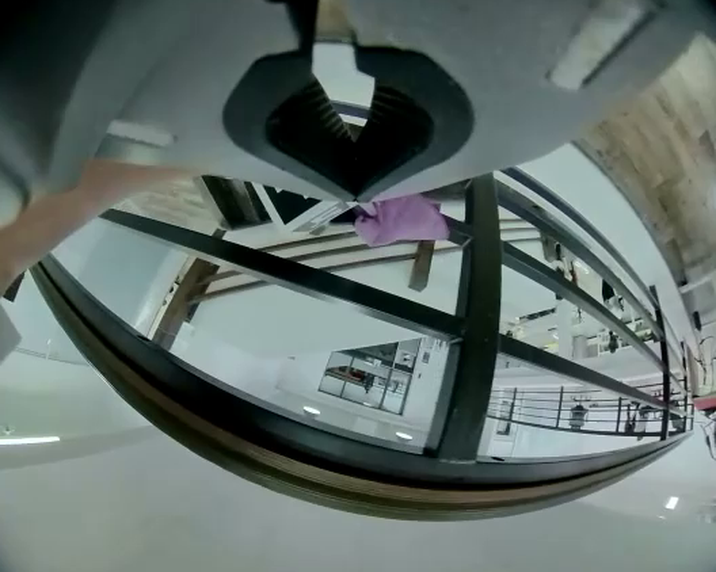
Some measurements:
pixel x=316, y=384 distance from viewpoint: 6.54 metres
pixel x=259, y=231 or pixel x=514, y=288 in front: pixel x=259, y=231
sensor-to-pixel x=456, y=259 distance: 2.09 metres
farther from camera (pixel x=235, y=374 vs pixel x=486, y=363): pixel x=235, y=374
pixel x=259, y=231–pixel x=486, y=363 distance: 2.04 metres
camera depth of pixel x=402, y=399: 7.03 metres
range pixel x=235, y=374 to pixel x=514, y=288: 4.52 metres
